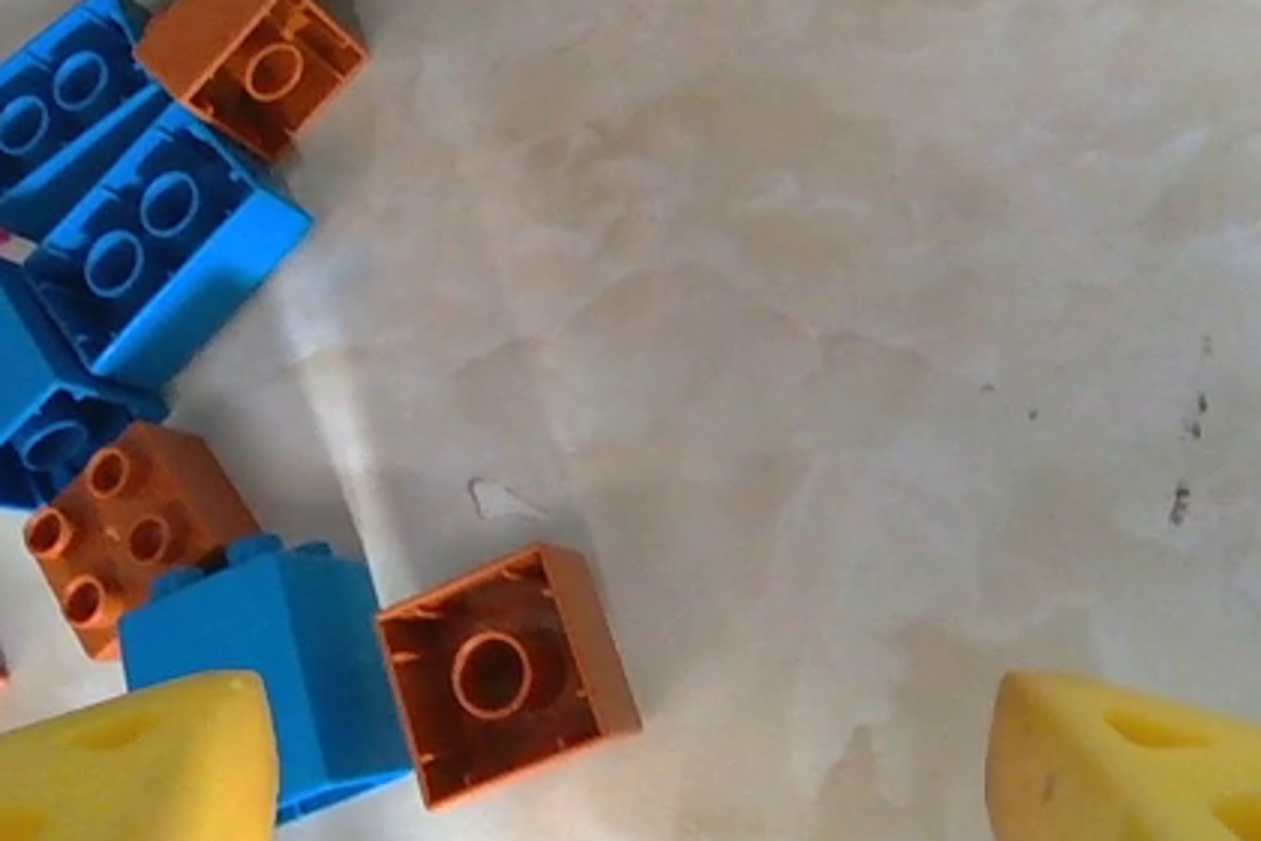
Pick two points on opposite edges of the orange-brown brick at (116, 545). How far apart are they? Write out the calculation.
Actual size ≈ 3.6 cm
Opposite edges: (59, 596), (215, 460)
Size in pixels = sqrt((215 - 59)^2 + (596 - 460)^2) = 207 px
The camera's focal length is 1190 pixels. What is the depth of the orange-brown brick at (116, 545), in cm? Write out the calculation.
Depth = focal length * actual size / size in pixels = 1190 * 3.6 / 207 = 20.7 cm
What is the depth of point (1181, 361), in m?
0.187
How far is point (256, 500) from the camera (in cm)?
23.0
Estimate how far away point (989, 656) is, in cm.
18.3
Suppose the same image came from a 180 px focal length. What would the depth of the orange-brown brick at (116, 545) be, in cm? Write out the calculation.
Depth = focal length * actual size / size in pixels = 180 * 3.6 / 207 = 3.1 cm
